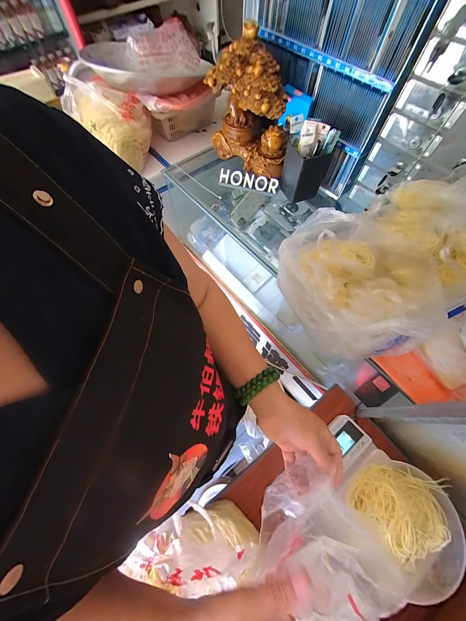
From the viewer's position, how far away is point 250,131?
683mm

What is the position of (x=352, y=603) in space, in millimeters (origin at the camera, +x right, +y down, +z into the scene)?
(120, 295, 231)

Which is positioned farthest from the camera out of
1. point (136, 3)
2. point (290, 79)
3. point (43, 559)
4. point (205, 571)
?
point (136, 3)

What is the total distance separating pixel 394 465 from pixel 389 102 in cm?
70.2

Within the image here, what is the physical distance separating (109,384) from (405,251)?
52.1 cm

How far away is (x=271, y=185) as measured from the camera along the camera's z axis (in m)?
0.699

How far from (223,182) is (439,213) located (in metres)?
0.552

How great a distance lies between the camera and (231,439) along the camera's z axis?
0.434 meters

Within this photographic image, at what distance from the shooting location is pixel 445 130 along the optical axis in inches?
18.13

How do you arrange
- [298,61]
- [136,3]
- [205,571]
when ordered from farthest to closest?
[136,3] → [298,61] → [205,571]

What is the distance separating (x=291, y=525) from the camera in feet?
0.911

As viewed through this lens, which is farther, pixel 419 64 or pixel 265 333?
pixel 265 333

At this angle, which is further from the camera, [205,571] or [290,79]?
[290,79]

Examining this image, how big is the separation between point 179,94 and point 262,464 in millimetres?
1038

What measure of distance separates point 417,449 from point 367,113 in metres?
0.715

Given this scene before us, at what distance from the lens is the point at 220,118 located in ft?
2.918

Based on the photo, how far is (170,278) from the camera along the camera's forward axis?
0.230 metres

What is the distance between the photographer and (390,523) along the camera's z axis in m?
0.335

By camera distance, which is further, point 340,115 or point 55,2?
point 55,2

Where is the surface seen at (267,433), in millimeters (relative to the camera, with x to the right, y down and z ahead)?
(48, 174, 324)

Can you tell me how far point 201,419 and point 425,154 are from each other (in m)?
0.690

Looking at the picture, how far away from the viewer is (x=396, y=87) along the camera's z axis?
0.454 metres

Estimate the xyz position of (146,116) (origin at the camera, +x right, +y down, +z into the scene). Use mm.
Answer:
(-277, -620, 735)
